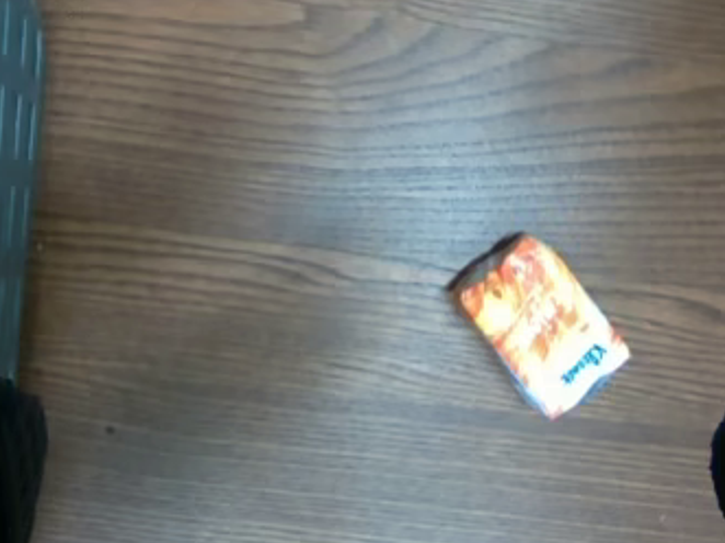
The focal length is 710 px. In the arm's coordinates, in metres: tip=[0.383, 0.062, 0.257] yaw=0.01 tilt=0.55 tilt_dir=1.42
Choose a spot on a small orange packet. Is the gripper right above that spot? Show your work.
Small orange packet: pixel (537, 318)
Spot straight below the gripper: (317, 284)
Error right in the picture ≈ 0.104 m
Error up in the picture ≈ -0.013 m
Picture right, in the arm's axes = (cos(yaw), sin(yaw)) = (cos(0.01), sin(0.01)) = (1.000, 0.010)
Picture up, in the arm's axes = (-sin(yaw), cos(yaw)) = (-0.010, 1.000)
Move = error right · picture right + error up · picture up = 0.104 · (1.000, 0.010) + (-0.013) · (-0.010, 1.000) = (0.104, -0.012) m
New position = tip + move = (0.383, 0.062) + (0.104, -0.012) = (0.487, 0.050) m
Length of the move = √(0.104² + (-0.012)²) = 0.105 m
Lined up (within 0.02 m)? 0.105 ≥ 0.02, so no
